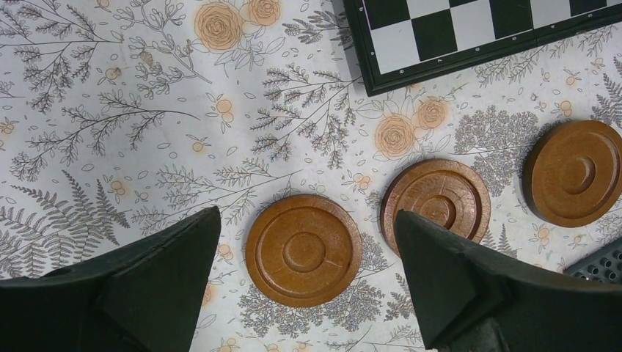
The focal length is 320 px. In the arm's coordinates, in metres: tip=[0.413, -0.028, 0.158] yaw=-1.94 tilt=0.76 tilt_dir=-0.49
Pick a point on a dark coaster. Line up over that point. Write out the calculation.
Dark coaster: pixel (571, 172)
Going straight down, the gripper lands at: (291, 180)
Offset right in the picture: about 0.282 m
Offset up in the picture: about 0.007 m
Picture right, in the arm's axes = (cos(yaw), sin(yaw)) = (cos(-1.94), sin(-1.94)) = (-0.361, -0.933)
Picture up, in the arm's axes = (-sin(yaw), cos(yaw)) = (0.933, -0.361)
Move = offset right * picture right + offset up * picture up = 0.282 * (-0.361, -0.933) + 0.007 * (0.933, -0.361) = (-0.095, -0.266) m
New position = tip + move = (0.413, -0.028) + (-0.095, -0.266) = (0.318, -0.294) m
Length of the move = sqrt((-0.095)^2 + (-0.266)^2) = 0.282 m
Lined up before moving (within 0.02 m)? 0.282 >= 0.02, so no
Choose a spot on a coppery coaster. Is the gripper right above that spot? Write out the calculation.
Coppery coaster: pixel (303, 245)
Going straight down, the gripper lands at: (291, 180)
Offset right in the picture: about 0.011 m
Offset up in the picture: about -0.061 m
Picture right, in the arm's axes = (cos(yaw), sin(yaw)) = (cos(-1.94), sin(-1.94)) = (-0.361, -0.933)
Picture up, in the arm's axes = (-sin(yaw), cos(yaw)) = (0.933, -0.361)
Move = offset right * picture right + offset up * picture up = 0.011 * (-0.361, -0.933) + (-0.061) * (0.933, -0.361) = (-0.061, 0.012) m
New position = tip + move = (0.413, -0.028) + (-0.061, 0.012) = (0.352, -0.016) m
Length of the move = sqrt((-0.061)^2 + 0.012^2) = 0.062 m
Lined up (within 0.02 m)? 0.062 >= 0.02, so no
